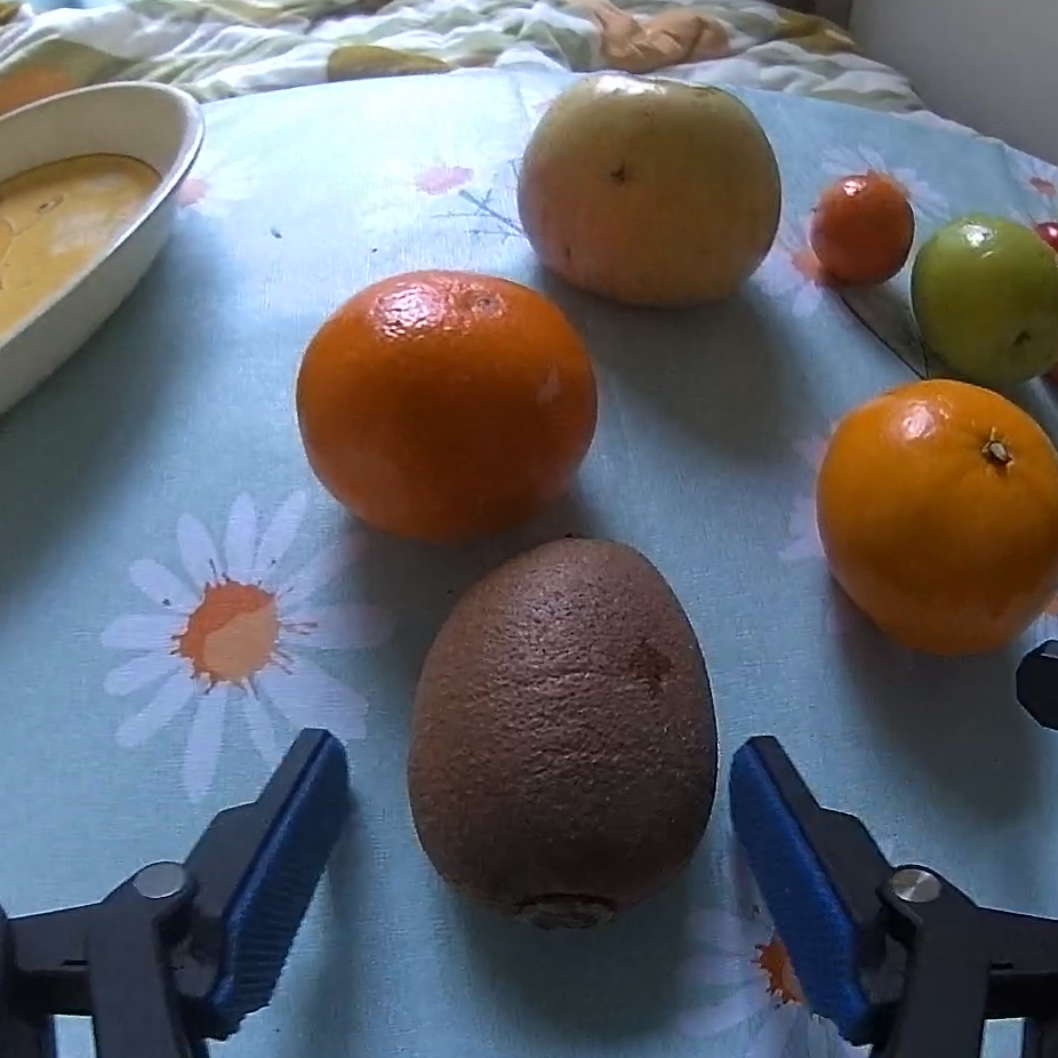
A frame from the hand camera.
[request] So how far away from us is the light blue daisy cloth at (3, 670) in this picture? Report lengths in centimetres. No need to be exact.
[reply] 12 centimetres
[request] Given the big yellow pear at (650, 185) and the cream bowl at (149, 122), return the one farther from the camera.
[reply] the cream bowl
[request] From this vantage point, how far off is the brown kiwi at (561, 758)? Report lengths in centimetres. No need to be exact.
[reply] 9 centimetres
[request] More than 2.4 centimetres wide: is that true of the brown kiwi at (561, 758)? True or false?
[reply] true
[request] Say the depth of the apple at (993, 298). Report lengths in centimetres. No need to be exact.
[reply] 16 centimetres
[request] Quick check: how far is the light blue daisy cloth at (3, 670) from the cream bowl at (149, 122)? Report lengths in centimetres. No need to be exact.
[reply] 20 centimetres
